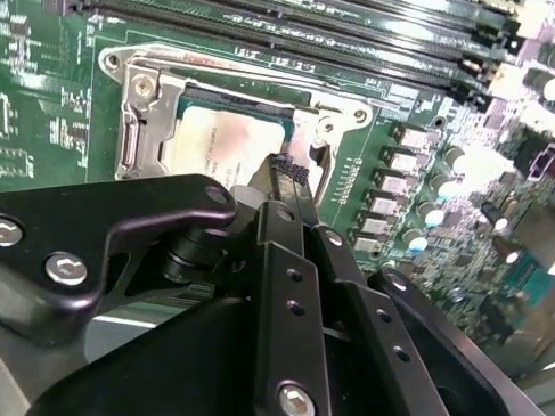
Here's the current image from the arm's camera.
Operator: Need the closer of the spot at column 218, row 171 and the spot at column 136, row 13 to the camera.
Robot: the spot at column 136, row 13
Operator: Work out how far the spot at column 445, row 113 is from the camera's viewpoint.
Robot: roughly 180 millimeters
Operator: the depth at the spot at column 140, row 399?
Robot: roughly 61 millimeters
